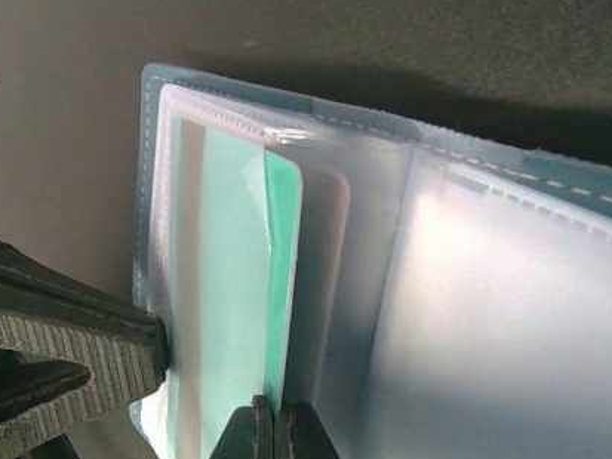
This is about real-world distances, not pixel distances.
Measured point to point, the point at (218,160) and the point at (337,350) are 4.2 centimeters apart.
The estimated depth of the point at (218,160) from the camera is 11.2 centimeters.
The distance between the lens and the point at (141,422) is 15.9 centimeters.
Of the point at (132,416) and the point at (337,350), the one with the larger depth is the point at (132,416).
Of the point at (457,212) and the point at (122,455), the shallower in depth is the point at (457,212).
The point at (593,107) is at a depth of 7.5 centimeters.
The point at (457,212) and the point at (132,416) are 12.3 centimeters apart.
